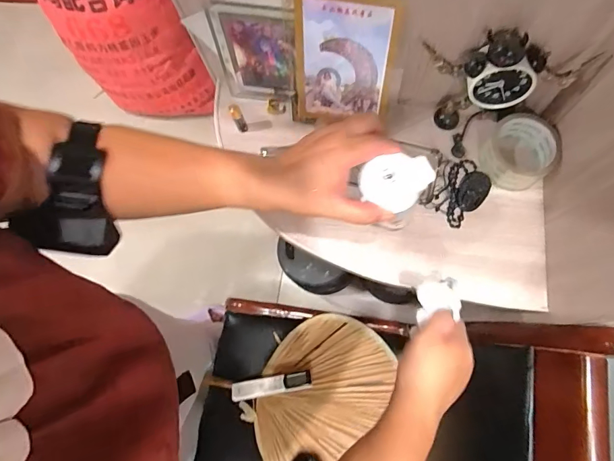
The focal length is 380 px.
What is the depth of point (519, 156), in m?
0.48
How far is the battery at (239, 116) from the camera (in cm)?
49.8
